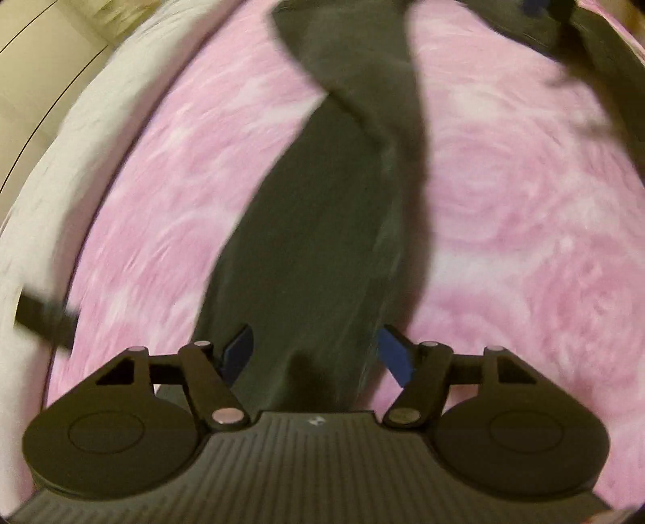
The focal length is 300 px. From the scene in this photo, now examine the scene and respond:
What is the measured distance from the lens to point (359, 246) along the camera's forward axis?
188 mm

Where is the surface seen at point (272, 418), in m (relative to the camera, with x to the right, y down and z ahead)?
(-0.011, 0.038, 0.063)

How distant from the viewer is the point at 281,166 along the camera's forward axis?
23.0 cm

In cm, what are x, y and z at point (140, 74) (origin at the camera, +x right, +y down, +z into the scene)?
(-40.2, -41.4, 47.6)

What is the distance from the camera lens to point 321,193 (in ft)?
0.694

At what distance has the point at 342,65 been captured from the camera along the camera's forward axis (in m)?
0.268

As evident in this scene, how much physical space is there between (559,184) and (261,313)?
22.1cm

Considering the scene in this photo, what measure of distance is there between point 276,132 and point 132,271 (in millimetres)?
234

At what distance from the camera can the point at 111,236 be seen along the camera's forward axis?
372mm

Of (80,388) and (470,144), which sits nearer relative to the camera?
(80,388)

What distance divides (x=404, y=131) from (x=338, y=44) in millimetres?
182

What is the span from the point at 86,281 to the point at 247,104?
0.365 meters

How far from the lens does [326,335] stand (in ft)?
0.569

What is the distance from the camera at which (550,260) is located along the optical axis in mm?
136

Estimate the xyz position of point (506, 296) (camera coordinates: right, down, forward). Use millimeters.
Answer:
(107, 21, 145)

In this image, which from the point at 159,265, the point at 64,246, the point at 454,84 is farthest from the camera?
the point at 64,246

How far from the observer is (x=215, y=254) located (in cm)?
25.4

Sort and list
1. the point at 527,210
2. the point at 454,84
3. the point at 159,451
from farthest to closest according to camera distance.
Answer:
1. the point at 454,84
2. the point at 527,210
3. the point at 159,451

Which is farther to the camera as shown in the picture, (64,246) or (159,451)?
(64,246)

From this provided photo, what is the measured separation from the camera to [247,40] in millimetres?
465

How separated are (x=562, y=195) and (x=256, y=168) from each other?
0.262 metres

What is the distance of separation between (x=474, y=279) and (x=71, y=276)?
0.579m
